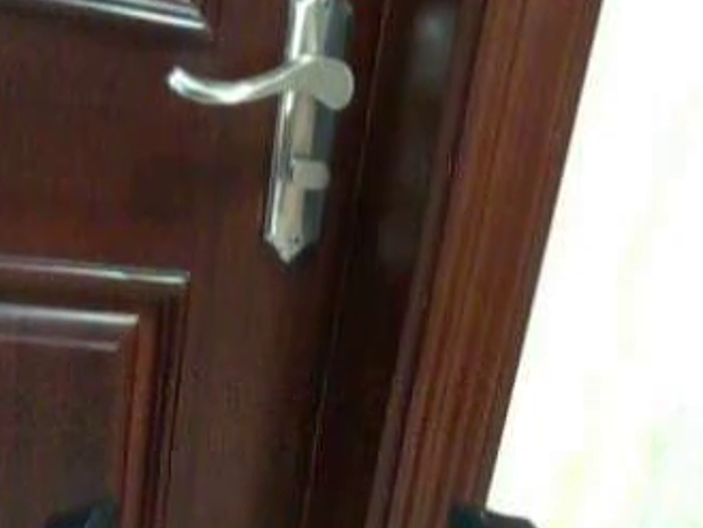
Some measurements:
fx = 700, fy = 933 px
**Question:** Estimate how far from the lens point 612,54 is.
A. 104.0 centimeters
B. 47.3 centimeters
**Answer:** B

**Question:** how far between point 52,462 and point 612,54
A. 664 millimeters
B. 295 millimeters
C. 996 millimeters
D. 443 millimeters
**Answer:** D

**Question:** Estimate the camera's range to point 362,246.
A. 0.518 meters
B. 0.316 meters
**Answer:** A

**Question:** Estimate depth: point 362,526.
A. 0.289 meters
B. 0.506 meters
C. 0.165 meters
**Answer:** B

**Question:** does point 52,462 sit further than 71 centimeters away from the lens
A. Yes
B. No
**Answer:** B

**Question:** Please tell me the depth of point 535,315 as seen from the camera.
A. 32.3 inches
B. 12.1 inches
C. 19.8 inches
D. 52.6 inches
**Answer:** C

